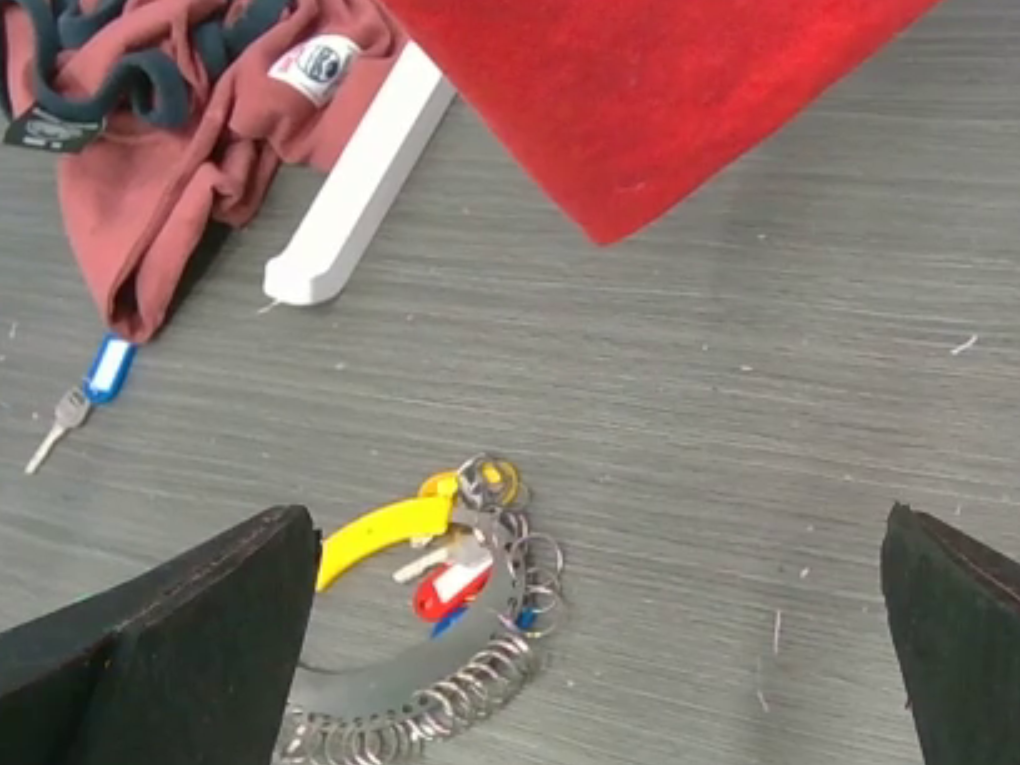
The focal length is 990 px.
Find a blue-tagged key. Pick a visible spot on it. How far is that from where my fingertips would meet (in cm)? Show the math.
Where the fingertips would meet: pixel (594, 531), depth ≈ 14.9 cm
Blue-tagged key: pixel (108, 371), depth ≈ 52.9 cm
Forward = object depth - fingertip depth = 52.9 - 14.9 = 38.0 cm
Right of the fingertips ≈ -26.9 cm
Down from the fingertips ≈ -4.1 cm
Straight-line distance = sqrt(forward^2 + right^2 + down^2) = sqrt(38.0^2 + (-26.9)^2 + (-4.1)^2) = 46.7 cm
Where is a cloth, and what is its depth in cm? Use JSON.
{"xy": [186, 21], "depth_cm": 51.2}
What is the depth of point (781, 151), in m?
0.45
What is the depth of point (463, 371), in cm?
46.3
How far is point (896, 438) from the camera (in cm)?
38.8
